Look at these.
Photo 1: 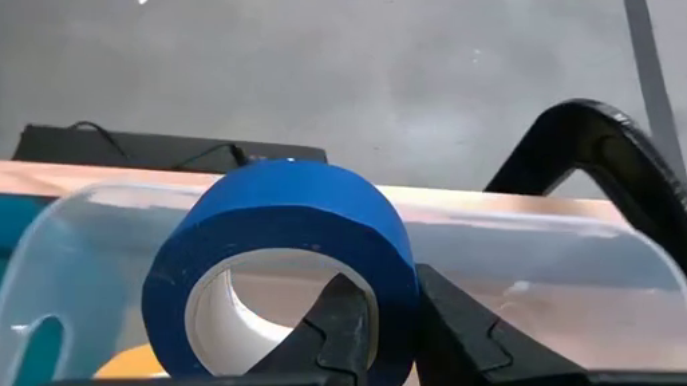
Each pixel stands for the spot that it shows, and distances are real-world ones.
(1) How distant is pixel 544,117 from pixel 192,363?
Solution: approximately 18.8 cm
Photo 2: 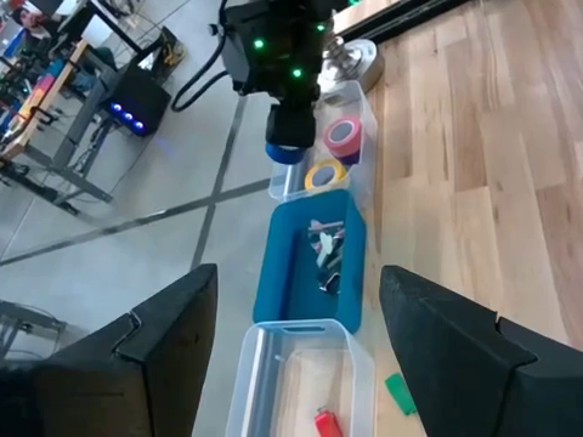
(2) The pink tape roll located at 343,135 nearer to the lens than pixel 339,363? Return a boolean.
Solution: false
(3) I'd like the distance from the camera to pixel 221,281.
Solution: approximately 201.9 cm
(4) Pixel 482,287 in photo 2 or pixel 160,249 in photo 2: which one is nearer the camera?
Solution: pixel 482,287 in photo 2
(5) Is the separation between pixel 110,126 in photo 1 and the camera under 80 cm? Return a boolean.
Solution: false
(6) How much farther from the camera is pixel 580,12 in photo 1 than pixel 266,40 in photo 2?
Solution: 99.6 cm
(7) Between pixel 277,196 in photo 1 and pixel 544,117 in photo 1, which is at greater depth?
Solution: pixel 544,117 in photo 1
